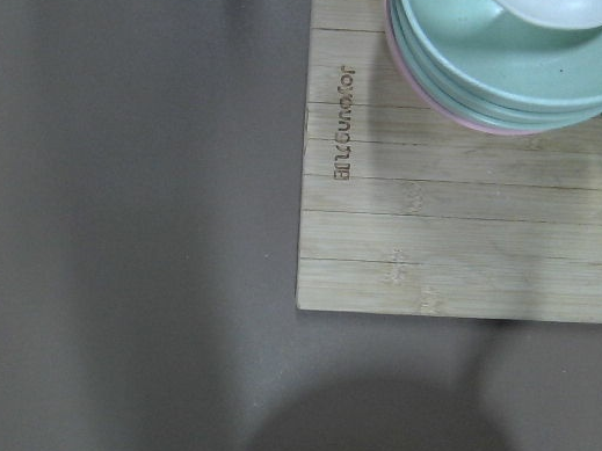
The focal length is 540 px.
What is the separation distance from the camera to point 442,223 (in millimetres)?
342

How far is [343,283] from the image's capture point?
34.3 centimetres

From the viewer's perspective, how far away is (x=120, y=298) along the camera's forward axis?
0.354m

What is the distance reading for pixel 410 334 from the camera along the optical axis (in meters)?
0.364

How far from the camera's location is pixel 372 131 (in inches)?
13.24

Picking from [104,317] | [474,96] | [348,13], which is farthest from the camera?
[104,317]

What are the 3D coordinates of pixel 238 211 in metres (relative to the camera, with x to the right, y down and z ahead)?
(-0.041, -0.009, 0.354)

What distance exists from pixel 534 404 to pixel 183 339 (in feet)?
0.794

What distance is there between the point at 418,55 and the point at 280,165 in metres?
0.132

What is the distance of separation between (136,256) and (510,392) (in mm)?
269

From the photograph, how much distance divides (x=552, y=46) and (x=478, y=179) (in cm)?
9.3

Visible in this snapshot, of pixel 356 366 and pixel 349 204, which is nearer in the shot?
pixel 349 204

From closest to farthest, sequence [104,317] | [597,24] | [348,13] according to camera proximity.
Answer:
1. [597,24]
2. [348,13]
3. [104,317]

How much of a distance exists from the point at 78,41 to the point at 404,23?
8.52 inches

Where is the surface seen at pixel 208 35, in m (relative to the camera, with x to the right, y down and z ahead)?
(-0.060, -0.123, 0.345)

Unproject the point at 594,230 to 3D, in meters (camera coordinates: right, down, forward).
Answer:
(0.186, 0.003, 0.346)

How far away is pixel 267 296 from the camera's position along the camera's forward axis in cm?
35.8

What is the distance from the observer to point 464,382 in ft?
1.208

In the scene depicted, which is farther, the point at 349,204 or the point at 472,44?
the point at 349,204

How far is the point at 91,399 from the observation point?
0.359 meters

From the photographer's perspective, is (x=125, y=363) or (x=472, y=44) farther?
(x=125, y=363)

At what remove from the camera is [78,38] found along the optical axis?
342mm

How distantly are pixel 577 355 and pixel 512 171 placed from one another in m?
0.137
